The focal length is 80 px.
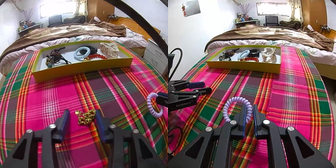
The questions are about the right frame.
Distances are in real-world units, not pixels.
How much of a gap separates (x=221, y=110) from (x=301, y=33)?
5.256 feet

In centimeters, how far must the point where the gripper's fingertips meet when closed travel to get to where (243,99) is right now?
1.9

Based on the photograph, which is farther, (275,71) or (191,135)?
(275,71)

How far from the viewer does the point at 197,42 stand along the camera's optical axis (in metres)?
1.124

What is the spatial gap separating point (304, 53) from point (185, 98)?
18.79 inches

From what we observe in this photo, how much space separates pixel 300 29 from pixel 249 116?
2.245m

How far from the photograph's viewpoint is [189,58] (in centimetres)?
105.6

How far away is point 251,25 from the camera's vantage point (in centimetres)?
159.8

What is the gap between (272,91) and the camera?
182mm

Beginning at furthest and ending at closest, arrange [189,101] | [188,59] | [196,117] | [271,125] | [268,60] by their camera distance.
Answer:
1. [188,59]
2. [268,60]
3. [196,117]
4. [189,101]
5. [271,125]

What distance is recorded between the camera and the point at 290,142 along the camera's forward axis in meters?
0.047

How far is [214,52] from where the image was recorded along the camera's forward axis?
436 millimetres

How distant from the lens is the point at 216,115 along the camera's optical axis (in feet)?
0.489

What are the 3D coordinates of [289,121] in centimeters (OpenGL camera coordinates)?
(7.1, -6.9, -12.5)

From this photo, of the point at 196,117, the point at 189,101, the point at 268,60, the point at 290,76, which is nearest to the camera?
the point at 189,101

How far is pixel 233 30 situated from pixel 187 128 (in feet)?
4.098

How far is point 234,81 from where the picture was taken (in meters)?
0.220

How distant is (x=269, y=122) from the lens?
2.86 inches

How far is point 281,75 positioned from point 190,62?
5.063 feet

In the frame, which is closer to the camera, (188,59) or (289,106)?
(289,106)

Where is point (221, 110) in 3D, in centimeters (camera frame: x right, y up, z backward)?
(-6.6, -5.7, -15.8)

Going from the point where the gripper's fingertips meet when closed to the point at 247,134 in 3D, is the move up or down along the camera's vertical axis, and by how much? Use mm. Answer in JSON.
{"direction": "down", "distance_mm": 47}

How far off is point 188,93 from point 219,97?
80 millimetres

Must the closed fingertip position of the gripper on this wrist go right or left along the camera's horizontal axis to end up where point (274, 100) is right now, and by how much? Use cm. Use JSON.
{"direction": "right", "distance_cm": 5.3}

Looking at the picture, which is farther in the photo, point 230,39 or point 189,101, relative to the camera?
point 230,39

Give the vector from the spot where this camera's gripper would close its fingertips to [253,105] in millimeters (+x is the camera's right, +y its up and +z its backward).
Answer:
(7, 10, 19)

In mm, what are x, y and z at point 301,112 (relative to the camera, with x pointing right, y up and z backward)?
(101, -57, -132)
